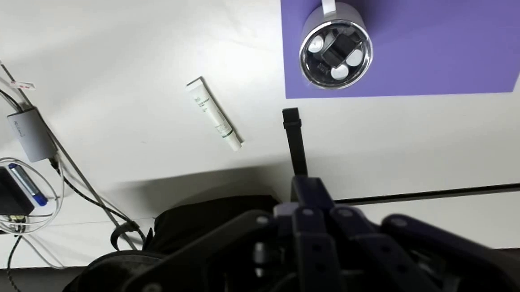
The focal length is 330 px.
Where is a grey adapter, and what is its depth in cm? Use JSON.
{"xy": [32, 135], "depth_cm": 65.1}
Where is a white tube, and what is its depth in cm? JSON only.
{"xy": [214, 110], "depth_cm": 56.9}
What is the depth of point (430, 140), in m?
0.551
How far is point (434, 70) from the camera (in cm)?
47.9
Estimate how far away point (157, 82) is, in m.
0.570
